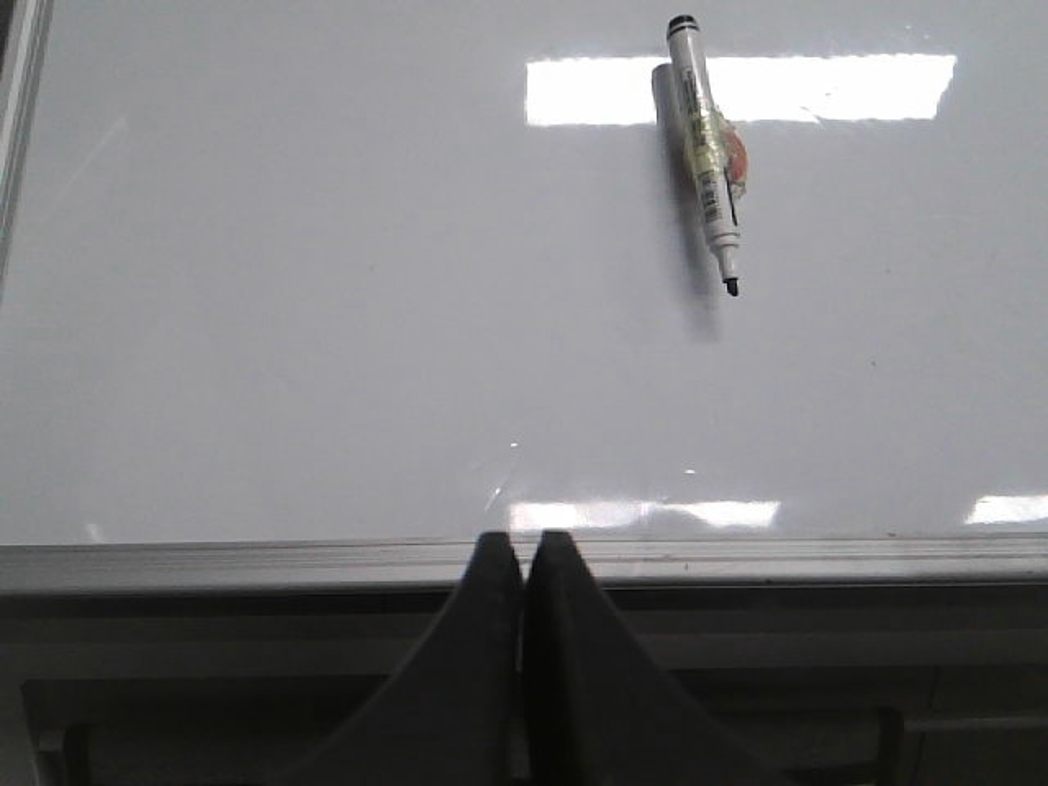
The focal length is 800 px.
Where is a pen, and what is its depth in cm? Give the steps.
Location: (704, 123)
Endpoints: (686, 159), (728, 152)
Apparent size = √((728 − 686)² + (159 − 152)²) = 43 px
Real size ≈ 1.8 cm
Depth = focal length × real size ÷ apparent size = 800 × 1.8 ÷ 43 = 33.5 cm
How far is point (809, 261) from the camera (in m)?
0.374
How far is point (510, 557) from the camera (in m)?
0.104
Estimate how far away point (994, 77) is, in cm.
40.5
